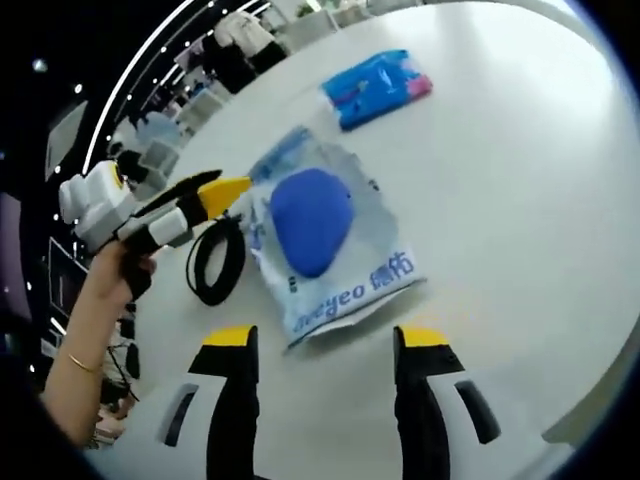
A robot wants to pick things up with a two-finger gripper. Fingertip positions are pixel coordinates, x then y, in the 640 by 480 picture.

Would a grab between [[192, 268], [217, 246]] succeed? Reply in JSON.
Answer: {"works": false, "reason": "slips"}

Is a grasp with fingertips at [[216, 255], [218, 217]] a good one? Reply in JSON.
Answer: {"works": true}

